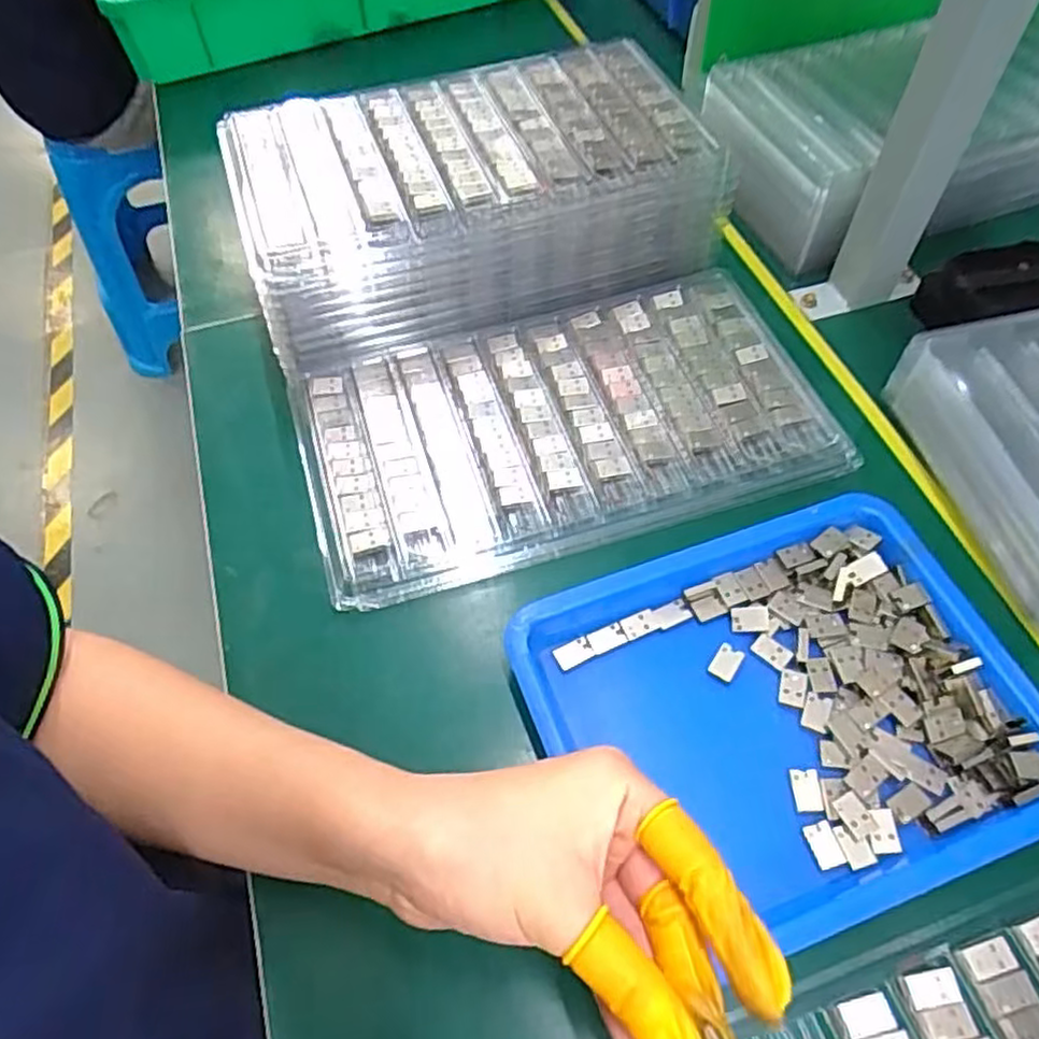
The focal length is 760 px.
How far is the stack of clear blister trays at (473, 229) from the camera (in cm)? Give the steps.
Endpoints: (247, 265), (716, 142)
Physical size ~ 31.8 cm
Apparent size = sqrt((716 - 247)**2 + (265 - 142)**2) = 485 px
Distance = focal length * physical size / apparent size = 760 * 31.8 / 485 = 49.8 cm
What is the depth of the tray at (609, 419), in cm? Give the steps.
Endpoints: (312, 515), (800, 370)
Physical size ~ 29.7 cm
Apparent size = sqrt((800 - 312)**2 + (515 - 370)**2) = 509 px
Distance = focal length * physical size / apparent size = 760 * 29.7 / 509 = 44.3 cm
